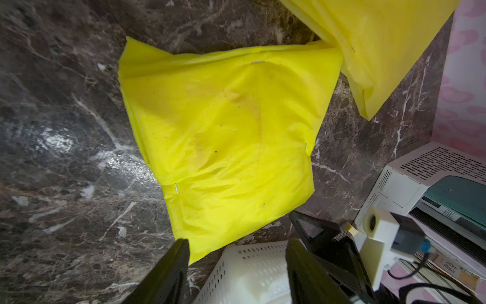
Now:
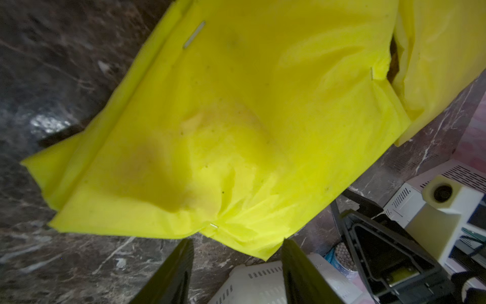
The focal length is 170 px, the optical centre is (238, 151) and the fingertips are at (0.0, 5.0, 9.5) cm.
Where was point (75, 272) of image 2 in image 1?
[85, 237]
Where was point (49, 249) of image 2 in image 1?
[66, 213]
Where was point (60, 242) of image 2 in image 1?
[73, 207]
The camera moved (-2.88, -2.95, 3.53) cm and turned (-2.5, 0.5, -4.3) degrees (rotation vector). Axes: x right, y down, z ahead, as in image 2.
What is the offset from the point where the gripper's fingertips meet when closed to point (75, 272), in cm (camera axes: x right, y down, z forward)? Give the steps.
Match in image 1: (85, 237)
Lens distortion: small
Corrected for the turn = (85, 237) rotated by (2.5, -0.5, 4.3) degrees = (80, 217)
Parallax in y = 217 - 272 = -55 px
Pixels from centre = 217 - 151 = 66 px
Depth = (focal length * move down - pixels from centre * move ahead) / parallax = (170 * (-2.95) - 66 * 3.53) / (-55) = (-501.5 - 232.98) / (-55) = -734.48 / (-55) = 13.4 cm
Right of the camera: about -12.8 cm
Down from the camera: about 9.0 cm
From the fingertips = (right, down, depth) - fingertips = (-12.8, 9.0, 13.4) - (0.0, 5.0, 9.5) = (-12.8, 4.0, 3.9) cm
If I closed now, would that point be between the fingertips? no
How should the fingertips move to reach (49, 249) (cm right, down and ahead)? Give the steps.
Match in image 1: (66, 213)
Lens distortion: small
Corrected for the turn = (66, 213) rotated by (2.5, -0.5, 4.3) degrees = (61, 192)
Parallax in y = 192 - 249 = -57 px
Pixels from centre = 192 - 151 = 41 px
Depth = (focal length * move down - pixels from centre * move ahead) / parallax = (170 * (-2.95) - 41 * 3.53) / (-57) = (-501.5 - 144.73) / (-57) = -646.23 / (-57) = 11.3 cm
Right of the camera: about -12.6 cm
Down from the camera: about 6.1 cm
From the fingertips = (right, down, depth) - fingertips = (-12.6, 6.1, 11.3) - (0.0, 5.0, 9.5) = (-12.6, 1.1, 1.8) cm
If I closed now, would that point be between the fingertips? no
